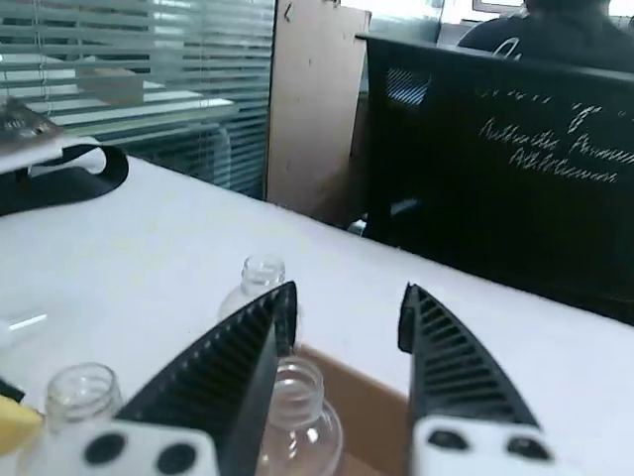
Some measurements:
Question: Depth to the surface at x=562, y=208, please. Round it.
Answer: The depth is 55 cm.

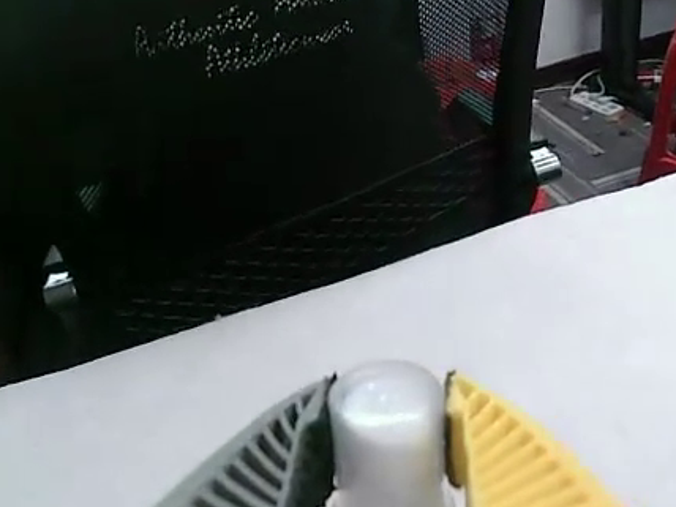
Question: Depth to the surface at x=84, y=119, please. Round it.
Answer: The depth is 59 cm.

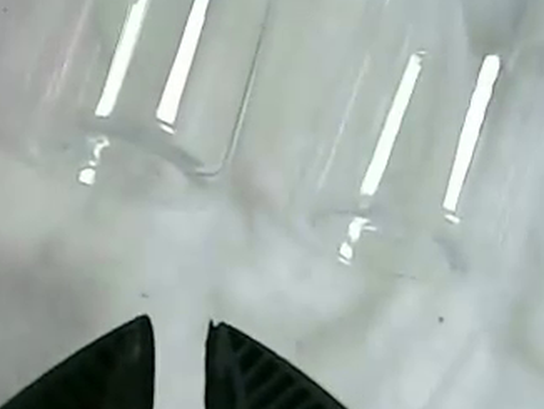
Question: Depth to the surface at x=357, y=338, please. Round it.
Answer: The depth is 18 cm.

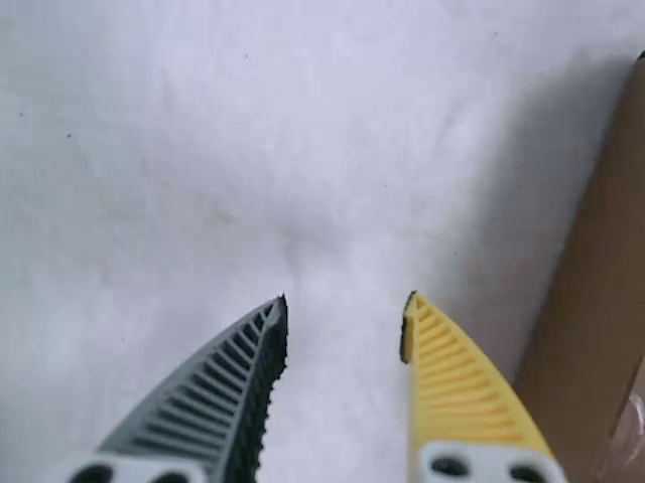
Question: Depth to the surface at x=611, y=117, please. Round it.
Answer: The depth is 15 cm.

